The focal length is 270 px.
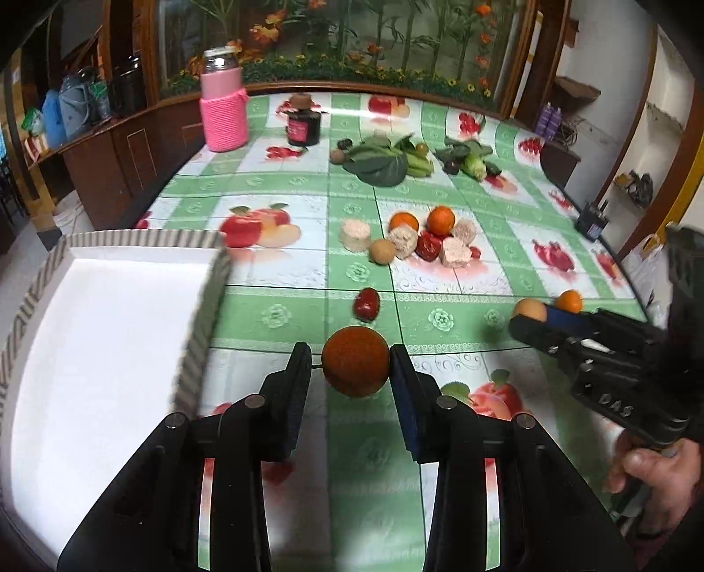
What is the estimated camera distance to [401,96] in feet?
3.266

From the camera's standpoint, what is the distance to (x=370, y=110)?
48.7cm

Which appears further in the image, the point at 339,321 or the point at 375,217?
the point at 375,217

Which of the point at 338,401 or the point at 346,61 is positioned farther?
the point at 346,61

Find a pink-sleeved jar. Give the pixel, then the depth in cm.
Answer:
(222, 106), 31.9 cm

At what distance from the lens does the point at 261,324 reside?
0.655ft

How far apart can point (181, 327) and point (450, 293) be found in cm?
23.2

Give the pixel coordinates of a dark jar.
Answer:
(304, 126)

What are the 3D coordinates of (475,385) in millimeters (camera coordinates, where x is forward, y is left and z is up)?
(183, -97, -75)

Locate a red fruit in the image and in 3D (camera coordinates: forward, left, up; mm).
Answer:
[366,305], at (204, -13, -13)

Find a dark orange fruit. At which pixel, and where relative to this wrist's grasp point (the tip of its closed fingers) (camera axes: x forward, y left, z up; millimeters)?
(355,368), offset (-27, -3, 3)

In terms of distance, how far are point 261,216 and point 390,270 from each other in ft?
0.497

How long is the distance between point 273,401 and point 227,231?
0.231m

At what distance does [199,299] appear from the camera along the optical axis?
0.155 meters

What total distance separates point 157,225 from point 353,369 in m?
0.298

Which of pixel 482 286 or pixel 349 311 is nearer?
pixel 349 311

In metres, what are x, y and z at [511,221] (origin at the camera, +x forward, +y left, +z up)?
(0.340, -0.239, 0.096)

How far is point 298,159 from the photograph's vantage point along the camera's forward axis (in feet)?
1.240

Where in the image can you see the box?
[110,335]

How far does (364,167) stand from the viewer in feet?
1.161

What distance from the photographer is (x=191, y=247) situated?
0.203 meters

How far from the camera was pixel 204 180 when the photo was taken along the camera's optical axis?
1.070 ft
